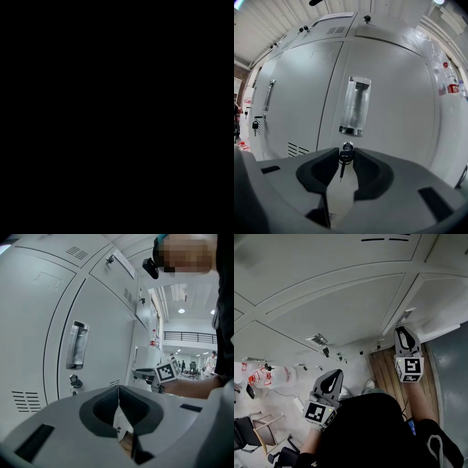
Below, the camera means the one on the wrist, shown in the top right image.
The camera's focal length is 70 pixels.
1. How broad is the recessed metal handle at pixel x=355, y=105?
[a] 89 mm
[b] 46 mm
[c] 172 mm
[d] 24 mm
[b] 46 mm
